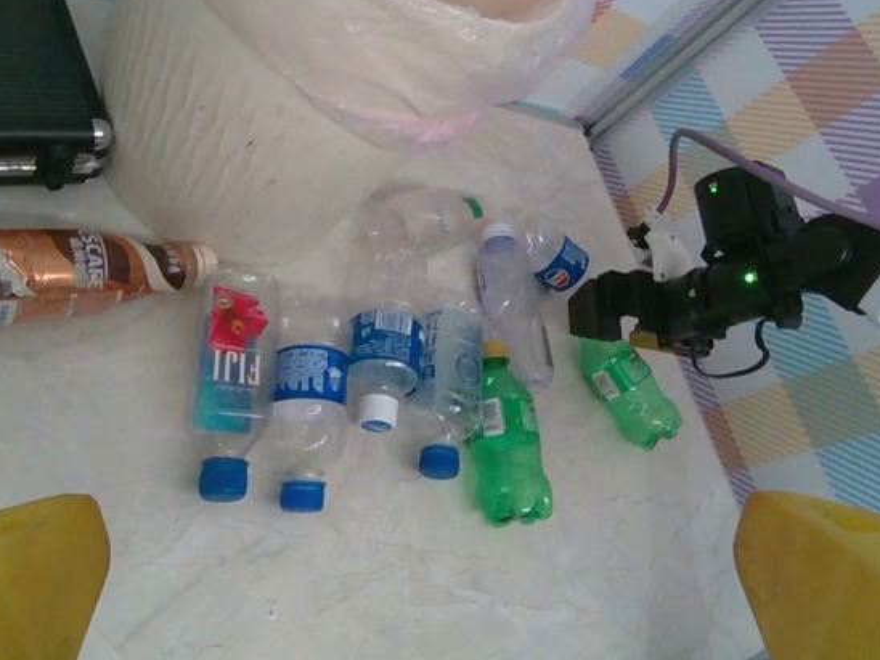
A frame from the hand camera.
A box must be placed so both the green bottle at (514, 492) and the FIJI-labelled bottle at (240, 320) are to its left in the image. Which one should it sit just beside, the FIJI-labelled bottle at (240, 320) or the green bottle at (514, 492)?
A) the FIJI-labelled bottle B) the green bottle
B) the green bottle
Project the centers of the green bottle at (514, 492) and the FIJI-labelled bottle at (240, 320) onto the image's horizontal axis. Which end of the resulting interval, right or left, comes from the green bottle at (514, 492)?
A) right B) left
A) right
